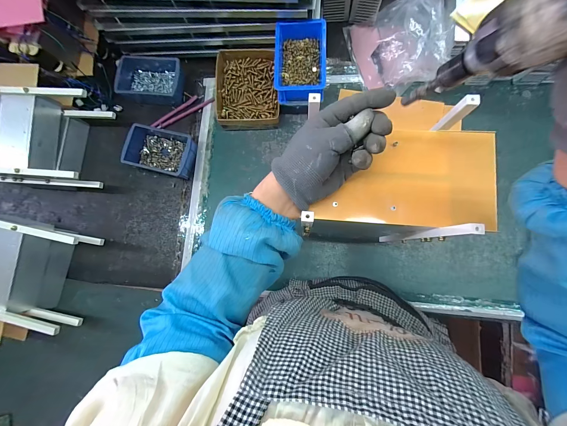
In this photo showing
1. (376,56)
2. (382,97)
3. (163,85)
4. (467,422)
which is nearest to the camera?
(467,422)

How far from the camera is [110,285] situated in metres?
0.57

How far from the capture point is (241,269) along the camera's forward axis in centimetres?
27.9

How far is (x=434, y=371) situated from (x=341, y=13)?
705 mm

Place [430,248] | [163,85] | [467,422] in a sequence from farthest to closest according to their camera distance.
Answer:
[163,85] → [430,248] → [467,422]

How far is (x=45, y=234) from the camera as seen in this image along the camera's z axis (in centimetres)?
52.6

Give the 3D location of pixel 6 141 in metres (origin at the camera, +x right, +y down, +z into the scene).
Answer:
(-0.650, -0.169, 0.585)

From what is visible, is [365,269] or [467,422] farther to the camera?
[365,269]

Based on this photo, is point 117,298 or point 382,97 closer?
point 382,97

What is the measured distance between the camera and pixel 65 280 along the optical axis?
0.58m

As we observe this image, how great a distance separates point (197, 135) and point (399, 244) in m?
0.52

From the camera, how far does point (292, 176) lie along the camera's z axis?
253 millimetres

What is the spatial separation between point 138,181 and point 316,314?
0.54 m

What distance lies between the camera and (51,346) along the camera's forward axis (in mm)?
597

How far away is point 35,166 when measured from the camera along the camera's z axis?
53.9cm

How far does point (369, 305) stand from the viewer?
38.0cm

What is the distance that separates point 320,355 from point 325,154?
18.2 centimetres

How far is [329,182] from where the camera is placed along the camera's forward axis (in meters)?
0.27

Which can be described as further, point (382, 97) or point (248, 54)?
point (248, 54)

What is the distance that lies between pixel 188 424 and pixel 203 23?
0.69 meters

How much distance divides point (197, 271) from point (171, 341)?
0.07m

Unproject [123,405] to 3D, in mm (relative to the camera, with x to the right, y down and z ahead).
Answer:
(-119, 143, 185)

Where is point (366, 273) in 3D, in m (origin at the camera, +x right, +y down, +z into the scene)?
(0.169, 0.124, 0.511)
